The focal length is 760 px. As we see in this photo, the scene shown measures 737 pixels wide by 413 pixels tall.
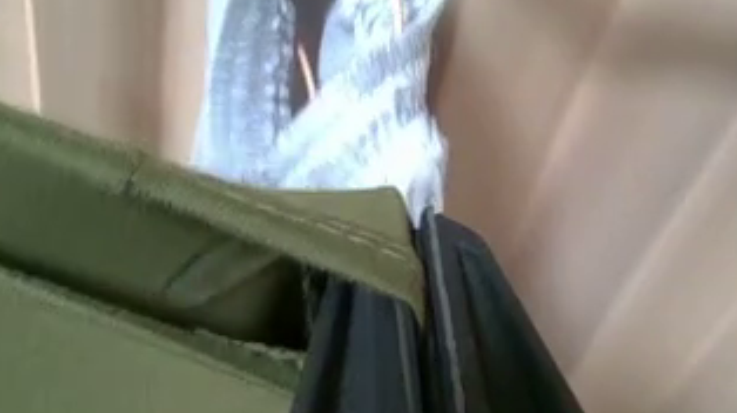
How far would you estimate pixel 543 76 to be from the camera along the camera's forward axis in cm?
53.1

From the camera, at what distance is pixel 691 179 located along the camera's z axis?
0.54 m

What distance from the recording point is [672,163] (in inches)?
21.09

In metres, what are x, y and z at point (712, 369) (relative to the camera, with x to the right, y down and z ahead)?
(0.284, 0.136, 0.625)

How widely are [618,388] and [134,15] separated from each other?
536mm

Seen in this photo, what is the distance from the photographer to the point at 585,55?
512mm

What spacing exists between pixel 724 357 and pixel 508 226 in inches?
8.06

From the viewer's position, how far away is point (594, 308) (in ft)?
2.08

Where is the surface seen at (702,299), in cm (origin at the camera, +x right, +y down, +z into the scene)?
(25.8, 7.3, 58.9)

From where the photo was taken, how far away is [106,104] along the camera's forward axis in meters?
0.73

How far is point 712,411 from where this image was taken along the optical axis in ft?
2.14

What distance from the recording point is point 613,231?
0.58 meters

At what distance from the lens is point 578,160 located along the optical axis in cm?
56.0

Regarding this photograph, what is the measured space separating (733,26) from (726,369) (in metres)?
0.29

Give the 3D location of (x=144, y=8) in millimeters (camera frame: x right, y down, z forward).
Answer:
(-188, -165, 656)
